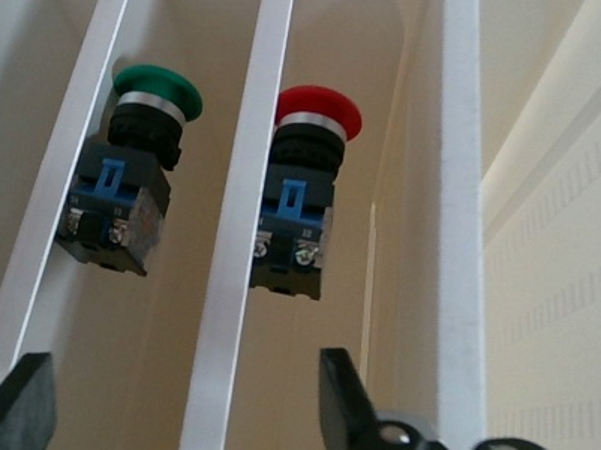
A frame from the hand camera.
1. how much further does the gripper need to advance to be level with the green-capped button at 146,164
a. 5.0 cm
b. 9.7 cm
a
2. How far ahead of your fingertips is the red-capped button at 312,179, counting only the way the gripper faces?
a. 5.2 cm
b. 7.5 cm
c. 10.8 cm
a
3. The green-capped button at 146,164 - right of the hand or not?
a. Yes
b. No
b
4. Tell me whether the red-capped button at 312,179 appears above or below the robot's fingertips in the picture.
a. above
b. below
a
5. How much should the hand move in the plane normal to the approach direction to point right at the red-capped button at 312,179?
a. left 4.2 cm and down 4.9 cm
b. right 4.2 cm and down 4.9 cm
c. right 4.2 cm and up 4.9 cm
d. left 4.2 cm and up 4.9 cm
c
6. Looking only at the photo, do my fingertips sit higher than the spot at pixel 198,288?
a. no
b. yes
a
